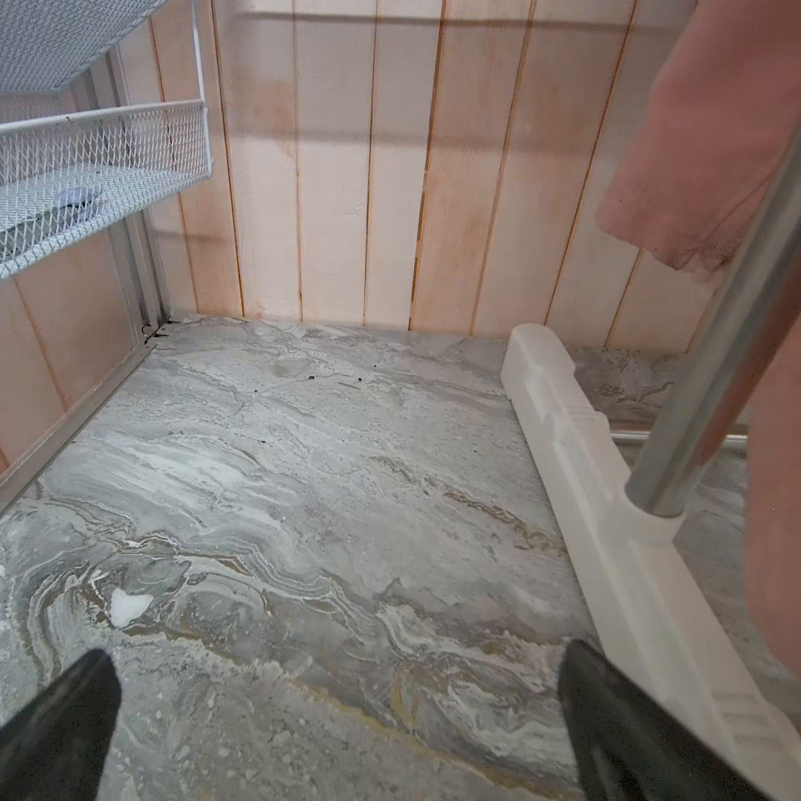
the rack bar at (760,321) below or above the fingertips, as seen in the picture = above
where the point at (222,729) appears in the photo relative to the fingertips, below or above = below
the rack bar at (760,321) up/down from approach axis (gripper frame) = up 4.9 centimeters
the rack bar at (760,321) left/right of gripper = right
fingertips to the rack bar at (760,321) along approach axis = 7.1 centimeters
